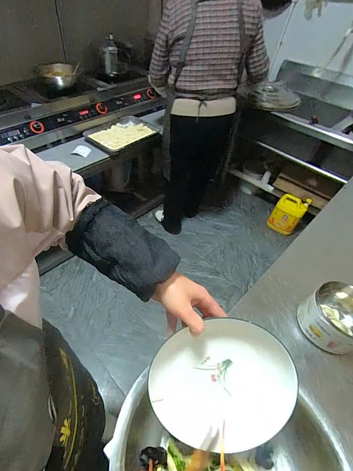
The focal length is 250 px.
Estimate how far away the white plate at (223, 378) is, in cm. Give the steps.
Edges: (147, 385), (298, 385)
True size ~ 21.8 cm
Size in the image = 298 - 147 = 151 px
Distance = focal length * true size / size in the image = 250 * 21.8 / 151 = 36.1 cm
